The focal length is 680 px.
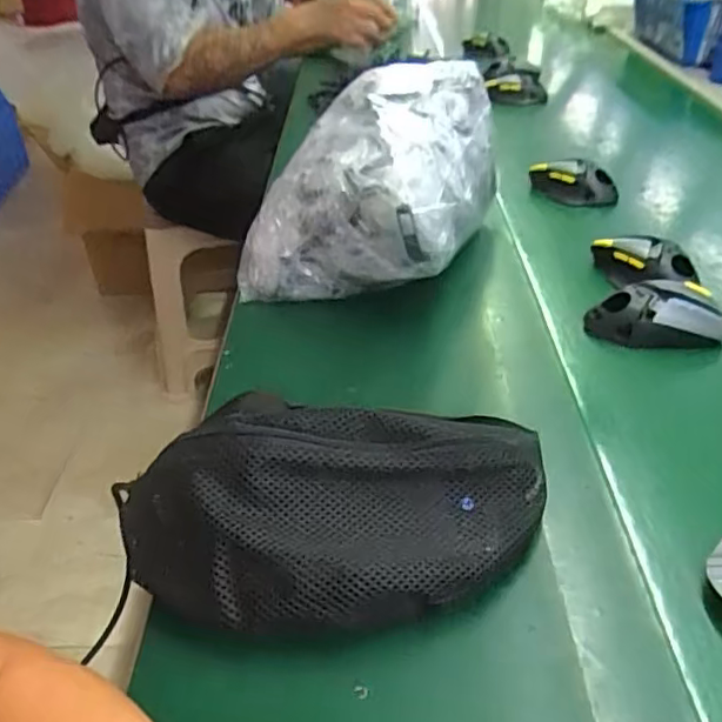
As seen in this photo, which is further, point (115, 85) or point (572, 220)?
point (115, 85)

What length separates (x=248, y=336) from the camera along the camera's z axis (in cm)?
69.8

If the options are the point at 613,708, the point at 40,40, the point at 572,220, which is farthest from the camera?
the point at 40,40

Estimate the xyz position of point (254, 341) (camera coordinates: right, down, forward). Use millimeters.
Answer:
(-108, -19, 694)

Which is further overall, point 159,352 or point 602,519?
point 159,352

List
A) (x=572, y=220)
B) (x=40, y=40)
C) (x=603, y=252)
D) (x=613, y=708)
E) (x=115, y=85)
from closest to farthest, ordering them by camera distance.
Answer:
(x=613, y=708), (x=603, y=252), (x=572, y=220), (x=115, y=85), (x=40, y=40)

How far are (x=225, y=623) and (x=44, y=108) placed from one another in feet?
5.406

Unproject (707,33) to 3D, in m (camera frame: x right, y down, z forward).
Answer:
(0.588, -0.554, 1.169)

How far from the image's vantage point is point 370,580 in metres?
0.380

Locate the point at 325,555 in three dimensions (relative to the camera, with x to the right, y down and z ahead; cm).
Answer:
(-2.0, 11.1, 38.2)

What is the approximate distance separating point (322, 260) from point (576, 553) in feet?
1.147

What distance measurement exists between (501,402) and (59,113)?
1.502 m

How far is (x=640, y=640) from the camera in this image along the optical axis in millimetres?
365

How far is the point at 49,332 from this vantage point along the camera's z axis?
189.4 centimetres

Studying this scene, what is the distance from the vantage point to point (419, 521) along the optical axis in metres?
0.402

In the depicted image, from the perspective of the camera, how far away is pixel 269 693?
0.363 meters

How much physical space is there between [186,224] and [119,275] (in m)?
0.585

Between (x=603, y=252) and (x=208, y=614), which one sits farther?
(x=603, y=252)

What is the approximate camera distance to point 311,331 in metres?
0.685

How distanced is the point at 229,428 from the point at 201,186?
3.075 ft

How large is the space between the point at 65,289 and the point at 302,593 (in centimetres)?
179.7

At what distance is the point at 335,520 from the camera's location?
395 millimetres

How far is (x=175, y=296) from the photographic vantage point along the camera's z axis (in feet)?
5.088
